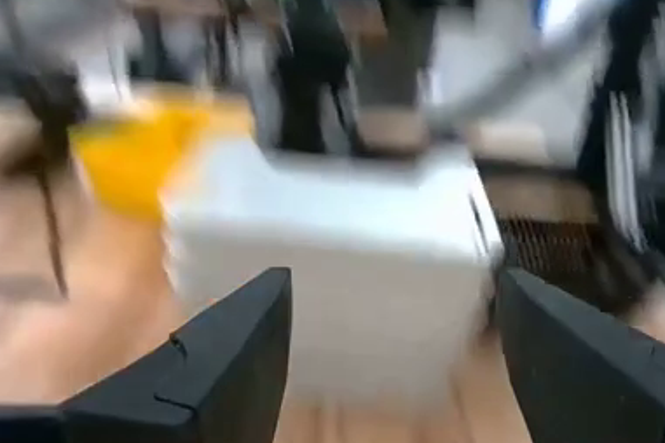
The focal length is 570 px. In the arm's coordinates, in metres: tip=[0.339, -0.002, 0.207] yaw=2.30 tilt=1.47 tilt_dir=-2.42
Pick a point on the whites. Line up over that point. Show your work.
Whites: pixel (327, 258)
Going straight down, the gripper lands: below the image
Gap right in the image ≈ -0.014 m
Gap up in the image ≈ 0.178 m
Image right, in the arm's axes = (cos(yaw), sin(yaw)) = (cos(2.30), sin(2.30)) = (-0.666, 0.746)
Image up, in the arm's axes = (-sin(yaw), cos(yaw)) = (-0.746, -0.666)
Move = gap right × image right + gap up × image up = -0.014 × (-0.666, 0.746) + 0.178 × (-0.746, -0.666) = (-0.123, -0.129) m
Goal = tip + move = (0.339, -0.002) + (-0.123, -0.129) = (0.216, -0.131) m
Length of the move = √((-0.123)² + (-0.129)²) = 0.178 m
Lined up already (within 0.02 m)? 0.178 ≥ 0.02, so no
